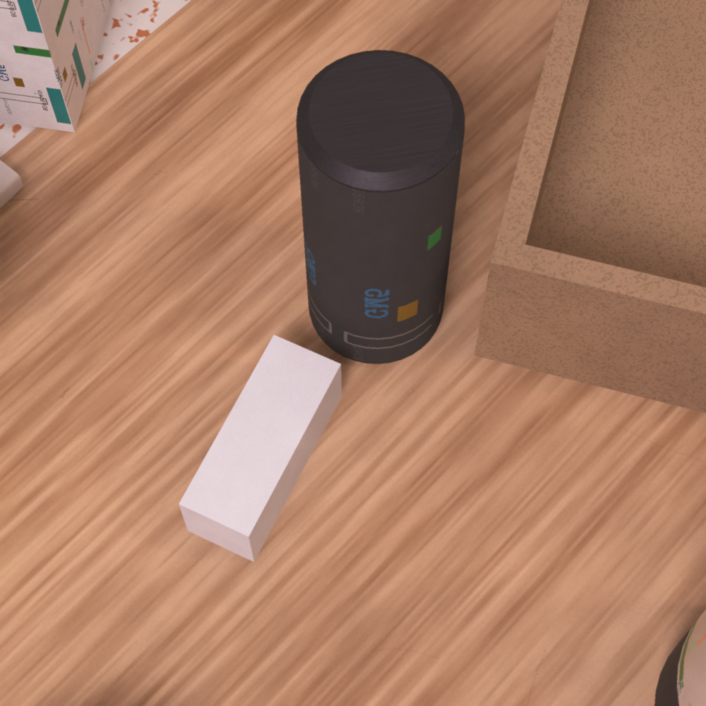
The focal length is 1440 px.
Checking: how far is the can at pixel <378, 200> from the surface at <1, 578>?
1. 32.8 cm
2. 20.2 cm
Answer: 2
So how far away from us is the can at pixel <378, 200> in this picture?
1. 79.7 cm
2. 44.6 cm
Answer: 2
Let me know the depth of the block at pixel <262, 448>.
1. 16.2 cm
2. 34.9 cm
3. 23.8 cm
4. 51.2 cm
Answer: 4
Give the depth of the surface at <608, 334> relative to the camera.
1. 277.8 cm
2. 158.5 cm
3. 90.4 cm
4. 51.6 cm
Answer: 4
